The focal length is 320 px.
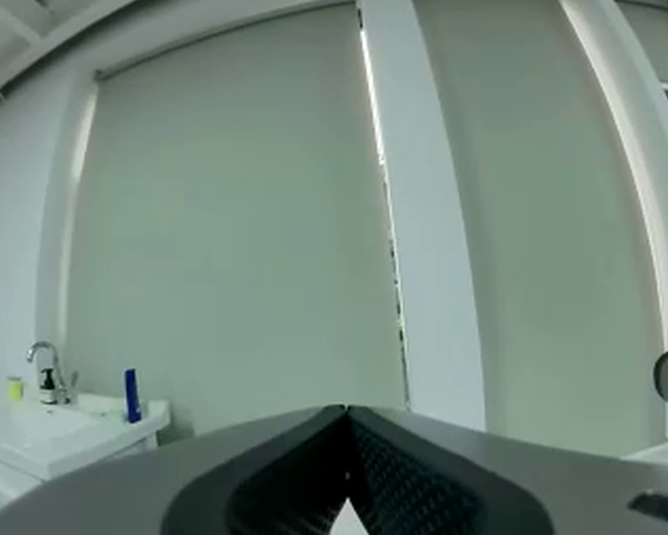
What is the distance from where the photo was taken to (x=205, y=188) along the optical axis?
125.1 centimetres

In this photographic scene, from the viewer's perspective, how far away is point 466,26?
1.149 meters

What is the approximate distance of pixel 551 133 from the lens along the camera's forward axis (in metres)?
1.034

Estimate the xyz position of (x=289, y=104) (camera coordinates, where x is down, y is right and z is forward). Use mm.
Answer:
(-682, -188, 1231)

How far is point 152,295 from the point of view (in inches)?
48.58

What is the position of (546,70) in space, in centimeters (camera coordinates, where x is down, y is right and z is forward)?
(-83.8, 90.8, 106.1)

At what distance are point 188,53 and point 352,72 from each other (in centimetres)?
92.8

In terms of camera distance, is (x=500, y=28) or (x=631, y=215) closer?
(x=631, y=215)

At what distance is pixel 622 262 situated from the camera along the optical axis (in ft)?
3.060

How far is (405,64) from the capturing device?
41.08 inches

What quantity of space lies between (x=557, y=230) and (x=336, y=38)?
1231mm

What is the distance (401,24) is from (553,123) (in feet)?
2.400

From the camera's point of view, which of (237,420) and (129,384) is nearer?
(129,384)

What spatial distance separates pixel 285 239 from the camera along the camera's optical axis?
1.152m

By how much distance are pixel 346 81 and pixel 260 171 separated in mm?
524

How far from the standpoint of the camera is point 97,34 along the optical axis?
1.360 m

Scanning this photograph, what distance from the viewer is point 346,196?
44.49 inches

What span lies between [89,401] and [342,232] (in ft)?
3.937

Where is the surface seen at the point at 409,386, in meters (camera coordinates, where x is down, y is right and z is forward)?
(0.352, 0.221, 0.894)

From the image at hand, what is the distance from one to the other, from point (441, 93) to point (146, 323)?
1.532 meters
